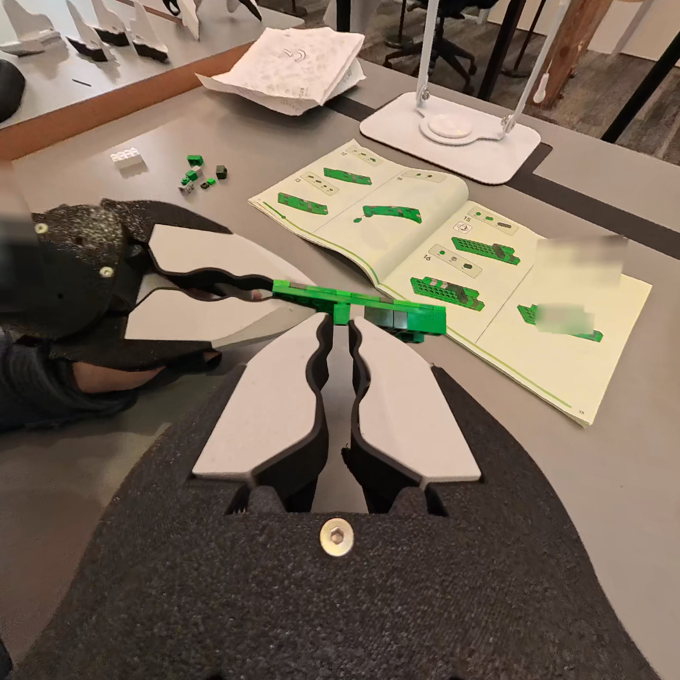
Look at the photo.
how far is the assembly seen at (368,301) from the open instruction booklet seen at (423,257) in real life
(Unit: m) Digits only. 0.170
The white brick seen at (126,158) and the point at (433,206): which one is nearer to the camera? point at (433,206)
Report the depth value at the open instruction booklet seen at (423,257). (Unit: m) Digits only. 0.291
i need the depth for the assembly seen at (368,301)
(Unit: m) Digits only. 0.150
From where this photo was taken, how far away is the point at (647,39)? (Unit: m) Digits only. 2.242
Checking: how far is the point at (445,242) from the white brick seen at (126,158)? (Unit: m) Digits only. 0.407
